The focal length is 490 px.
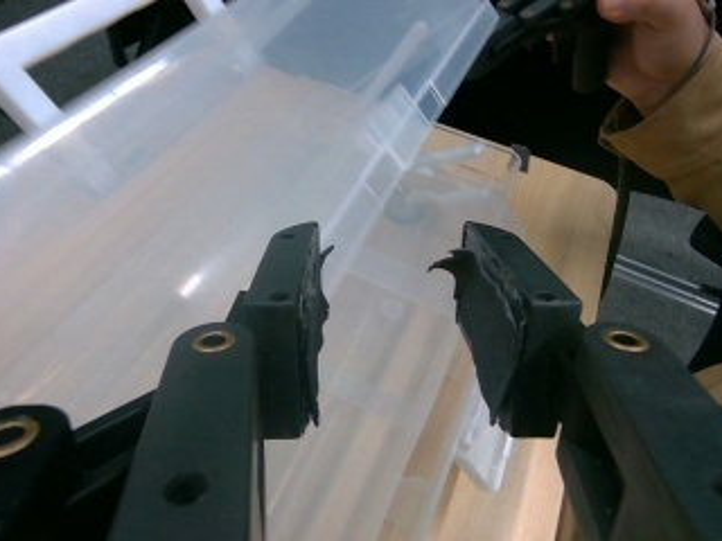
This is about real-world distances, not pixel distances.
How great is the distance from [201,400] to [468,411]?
0.239 m

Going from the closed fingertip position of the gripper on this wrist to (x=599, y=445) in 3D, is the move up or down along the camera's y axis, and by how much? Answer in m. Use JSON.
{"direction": "down", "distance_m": 0.031}

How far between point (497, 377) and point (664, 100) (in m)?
0.361

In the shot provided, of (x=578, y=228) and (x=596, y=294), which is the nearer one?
(x=596, y=294)

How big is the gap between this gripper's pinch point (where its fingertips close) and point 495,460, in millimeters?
245

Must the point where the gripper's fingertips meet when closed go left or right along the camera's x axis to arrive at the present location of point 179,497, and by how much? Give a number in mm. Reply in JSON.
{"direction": "left", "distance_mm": 23}

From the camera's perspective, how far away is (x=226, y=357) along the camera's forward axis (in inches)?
2.71

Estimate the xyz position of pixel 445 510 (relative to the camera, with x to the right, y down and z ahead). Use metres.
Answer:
(0.058, 0.166, 0.336)

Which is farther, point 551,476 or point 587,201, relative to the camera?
point 587,201

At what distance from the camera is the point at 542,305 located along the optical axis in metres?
0.078

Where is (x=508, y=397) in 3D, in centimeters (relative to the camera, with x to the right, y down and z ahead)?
(2.6, 2.2, 8.6)

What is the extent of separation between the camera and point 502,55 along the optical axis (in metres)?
0.304

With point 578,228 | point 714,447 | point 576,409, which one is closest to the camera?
point 714,447

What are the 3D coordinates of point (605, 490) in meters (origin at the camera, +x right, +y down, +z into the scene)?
(0.035, 0.031, 0.069)

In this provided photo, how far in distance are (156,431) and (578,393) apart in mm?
60

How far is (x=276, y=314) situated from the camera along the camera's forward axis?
7.8 centimetres

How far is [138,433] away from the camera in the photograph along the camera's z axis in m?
0.068

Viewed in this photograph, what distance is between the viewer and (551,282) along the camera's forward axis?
3.30 inches

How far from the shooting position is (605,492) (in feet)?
0.225

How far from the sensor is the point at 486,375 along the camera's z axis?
0.095 m

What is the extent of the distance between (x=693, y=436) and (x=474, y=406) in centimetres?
23.2

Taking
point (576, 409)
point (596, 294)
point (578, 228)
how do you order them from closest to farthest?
point (576, 409) → point (596, 294) → point (578, 228)

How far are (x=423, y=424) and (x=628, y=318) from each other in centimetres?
109.8

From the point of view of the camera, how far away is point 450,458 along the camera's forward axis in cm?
26.2

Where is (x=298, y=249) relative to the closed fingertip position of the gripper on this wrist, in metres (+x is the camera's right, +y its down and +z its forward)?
(-0.016, 0.000, -0.009)

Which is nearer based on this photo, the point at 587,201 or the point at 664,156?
the point at 664,156

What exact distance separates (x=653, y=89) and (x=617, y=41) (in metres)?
0.047
